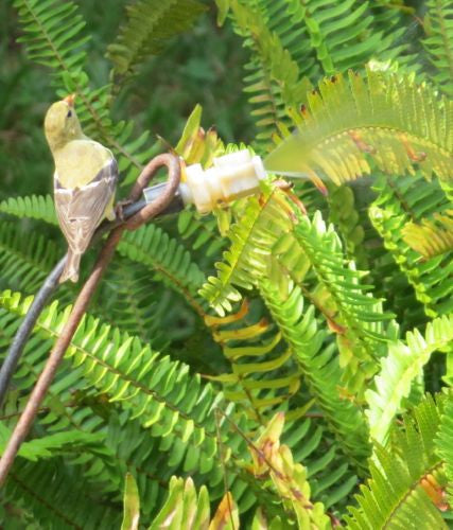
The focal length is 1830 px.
Say whether the fern frond located at (345, 301) is located less than 7 ft from the camera that shot this.
(a) Yes
(b) No
Answer:
(a)
Tell me the distance between the camera and the plastic fitting.
(a) 7 ft
(b) 3 ft
(c) 16 ft
(d) 2 ft
Answer:
(b)
How far is the goldfinch from me, looking through this camera?
(a) 8 ft
(b) 4 ft
(c) 5 ft
Answer:
(b)
Depth to the green fern leaf located at (317, 369), please.
(a) 1 ft
(b) 2 ft
(c) 4 ft
Answer:
(c)
what is distance of pixel (335, 357) to the camera
Round it.
Answer:
4 ft
Depth reading at pixel (359, 155)?
(a) 4 ft
(b) 2 ft
Answer:
(a)
